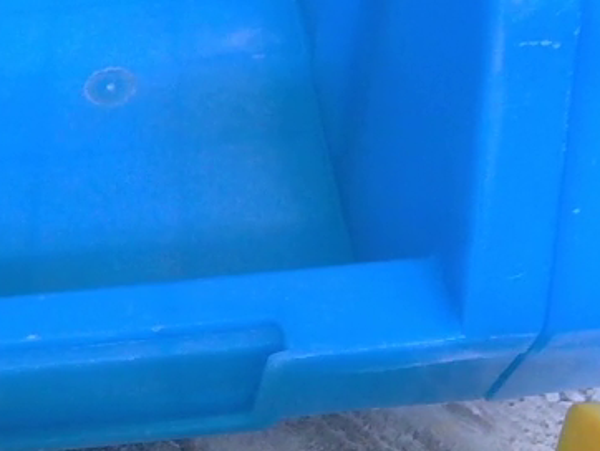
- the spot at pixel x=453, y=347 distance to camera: 10.3 centimeters
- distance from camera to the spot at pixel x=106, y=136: 18.6 centimeters
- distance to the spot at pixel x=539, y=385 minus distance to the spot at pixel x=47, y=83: -7.4 centimeters
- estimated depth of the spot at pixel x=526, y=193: 9.1 centimeters
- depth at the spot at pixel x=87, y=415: 11.3 centimeters
